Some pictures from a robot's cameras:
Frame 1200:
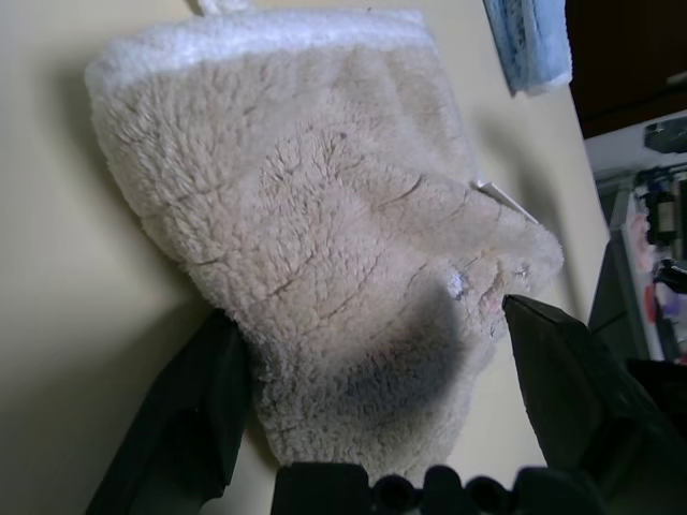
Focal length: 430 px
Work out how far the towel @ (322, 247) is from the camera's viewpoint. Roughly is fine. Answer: roughly 11cm
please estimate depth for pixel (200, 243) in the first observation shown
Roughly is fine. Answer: roughly 10cm
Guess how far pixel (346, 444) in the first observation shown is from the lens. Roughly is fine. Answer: roughly 11cm
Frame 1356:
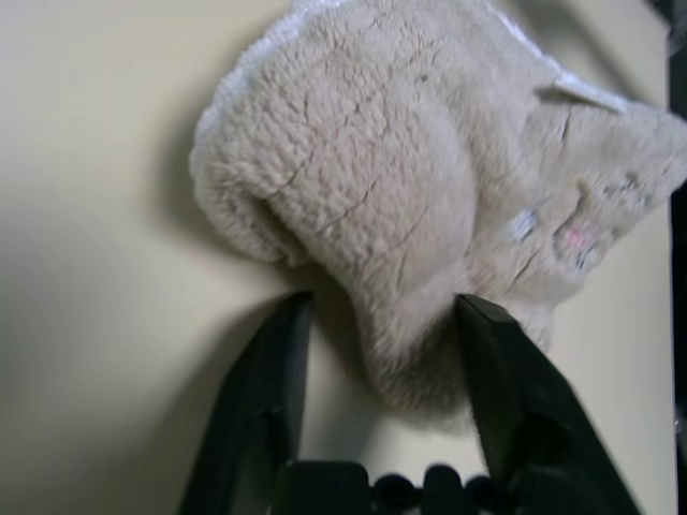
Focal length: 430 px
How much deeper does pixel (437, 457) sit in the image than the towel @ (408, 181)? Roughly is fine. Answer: roughly 2cm
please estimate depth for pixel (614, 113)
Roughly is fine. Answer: roughly 15cm
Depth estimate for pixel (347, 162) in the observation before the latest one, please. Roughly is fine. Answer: roughly 13cm
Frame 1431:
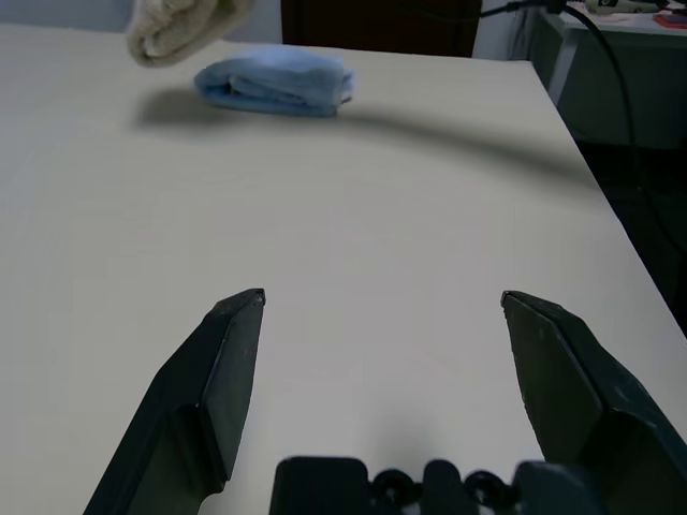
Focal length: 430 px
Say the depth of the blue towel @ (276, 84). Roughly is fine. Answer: roughly 49cm
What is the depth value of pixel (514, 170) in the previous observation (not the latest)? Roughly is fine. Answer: roughly 12cm
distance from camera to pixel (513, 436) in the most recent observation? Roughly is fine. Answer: roughly 19cm
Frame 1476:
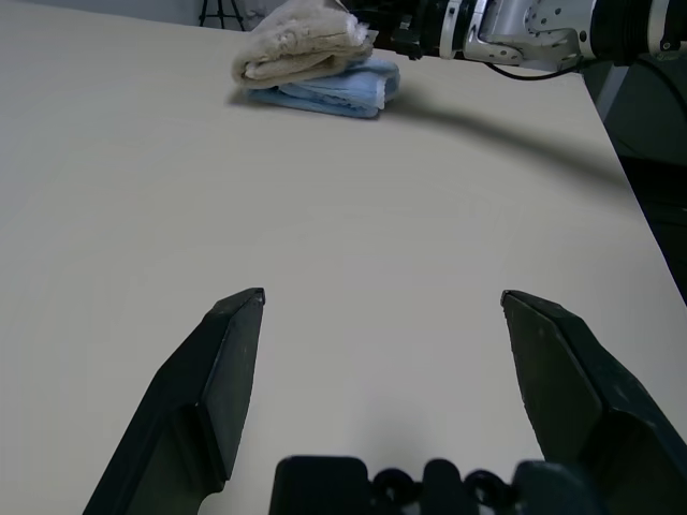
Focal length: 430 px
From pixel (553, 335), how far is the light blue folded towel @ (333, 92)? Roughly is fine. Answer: roughly 41cm
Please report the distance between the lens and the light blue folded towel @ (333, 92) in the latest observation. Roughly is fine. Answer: roughly 45cm
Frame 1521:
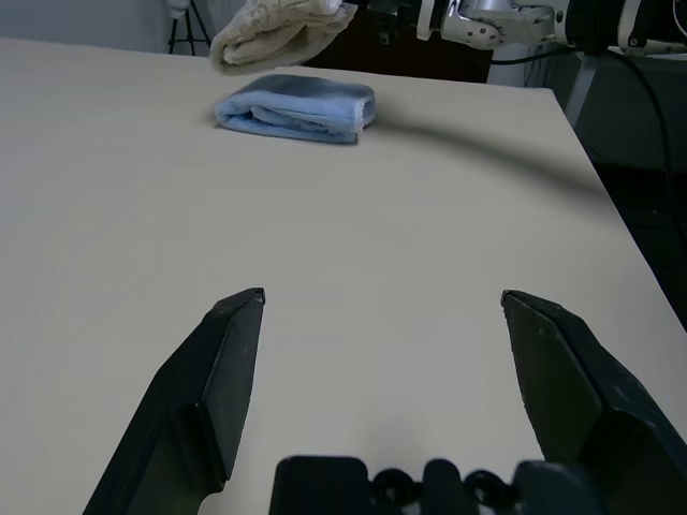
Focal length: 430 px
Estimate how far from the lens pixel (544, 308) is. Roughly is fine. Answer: roughly 10cm
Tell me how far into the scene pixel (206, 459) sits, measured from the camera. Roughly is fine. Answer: roughly 8cm
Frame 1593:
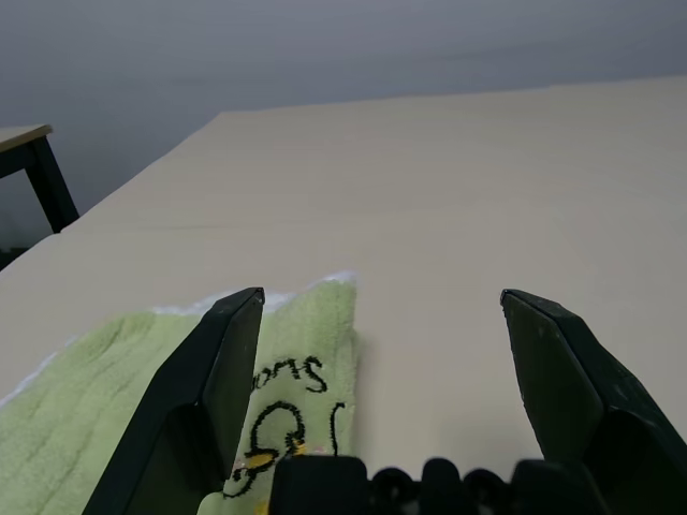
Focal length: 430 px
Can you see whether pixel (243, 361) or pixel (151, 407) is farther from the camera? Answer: pixel (243, 361)
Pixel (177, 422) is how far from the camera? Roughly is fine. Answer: roughly 7cm
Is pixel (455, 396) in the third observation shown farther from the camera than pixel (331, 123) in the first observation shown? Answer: yep
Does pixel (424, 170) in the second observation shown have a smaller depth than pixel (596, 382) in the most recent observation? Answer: nope
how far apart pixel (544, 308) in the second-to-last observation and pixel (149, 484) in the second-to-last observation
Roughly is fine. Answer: roughly 9cm
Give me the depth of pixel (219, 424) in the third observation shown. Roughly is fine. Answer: roughly 8cm
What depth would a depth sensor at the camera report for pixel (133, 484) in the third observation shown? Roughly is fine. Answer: roughly 6cm
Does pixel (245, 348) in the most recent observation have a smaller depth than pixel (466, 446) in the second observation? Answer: yep
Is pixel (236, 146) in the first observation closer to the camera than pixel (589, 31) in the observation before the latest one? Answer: yep
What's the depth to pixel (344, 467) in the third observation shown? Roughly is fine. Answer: roughly 6cm
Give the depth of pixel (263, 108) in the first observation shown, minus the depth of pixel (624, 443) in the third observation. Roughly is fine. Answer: 4cm
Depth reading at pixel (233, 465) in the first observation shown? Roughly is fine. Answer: roughly 9cm
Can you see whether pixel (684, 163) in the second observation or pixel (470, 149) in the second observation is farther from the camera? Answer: pixel (684, 163) in the second observation
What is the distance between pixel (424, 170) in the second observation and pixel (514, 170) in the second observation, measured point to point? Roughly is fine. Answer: roughly 4cm
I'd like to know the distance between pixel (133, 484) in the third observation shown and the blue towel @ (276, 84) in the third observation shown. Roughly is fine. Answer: roughly 49cm
